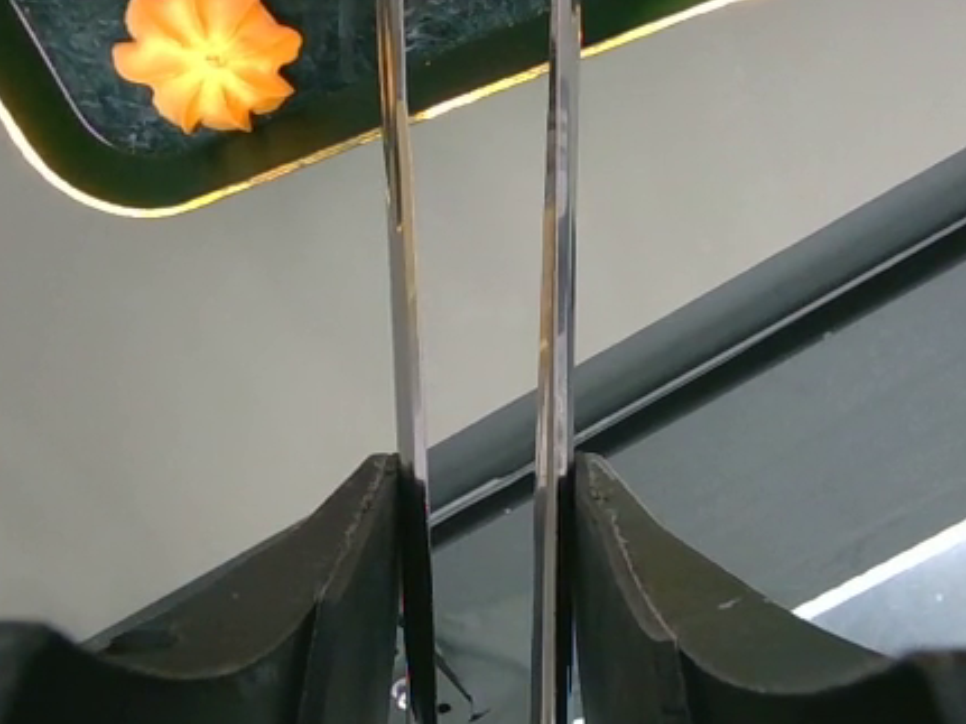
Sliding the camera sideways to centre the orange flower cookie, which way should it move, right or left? left
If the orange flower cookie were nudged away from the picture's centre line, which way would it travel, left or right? left
